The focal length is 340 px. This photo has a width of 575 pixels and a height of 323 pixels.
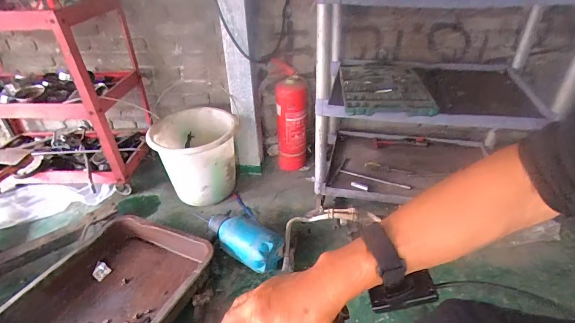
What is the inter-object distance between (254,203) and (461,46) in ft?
3.810

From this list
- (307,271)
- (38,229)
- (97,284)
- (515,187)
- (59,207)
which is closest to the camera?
(515,187)

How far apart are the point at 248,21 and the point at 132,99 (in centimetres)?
59.7

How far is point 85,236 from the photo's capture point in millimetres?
1104

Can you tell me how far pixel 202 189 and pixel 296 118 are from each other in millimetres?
473

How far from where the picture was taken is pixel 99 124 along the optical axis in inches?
45.90

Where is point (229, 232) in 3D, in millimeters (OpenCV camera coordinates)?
(-186, 228, 1070)

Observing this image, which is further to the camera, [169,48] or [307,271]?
[169,48]

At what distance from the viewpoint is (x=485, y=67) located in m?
1.208

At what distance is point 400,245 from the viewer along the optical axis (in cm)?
32.5

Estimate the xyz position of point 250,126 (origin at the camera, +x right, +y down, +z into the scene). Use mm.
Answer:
(-152, -143, 1380)

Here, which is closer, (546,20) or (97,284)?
(97,284)

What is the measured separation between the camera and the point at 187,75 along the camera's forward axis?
139.1cm

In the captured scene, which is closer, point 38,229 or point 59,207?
point 38,229

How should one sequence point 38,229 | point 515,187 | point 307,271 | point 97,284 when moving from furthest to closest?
1. point 38,229
2. point 97,284
3. point 307,271
4. point 515,187

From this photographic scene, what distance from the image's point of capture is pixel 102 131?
1.181 metres

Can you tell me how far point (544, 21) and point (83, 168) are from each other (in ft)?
6.015

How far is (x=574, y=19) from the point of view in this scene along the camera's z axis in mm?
1284

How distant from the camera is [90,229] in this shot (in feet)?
3.655

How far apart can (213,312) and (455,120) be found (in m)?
0.895

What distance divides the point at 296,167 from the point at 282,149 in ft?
0.391

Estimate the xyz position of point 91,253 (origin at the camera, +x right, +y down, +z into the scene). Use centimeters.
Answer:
(-61.4, 28.9, 104.8)

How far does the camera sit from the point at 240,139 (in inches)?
53.46
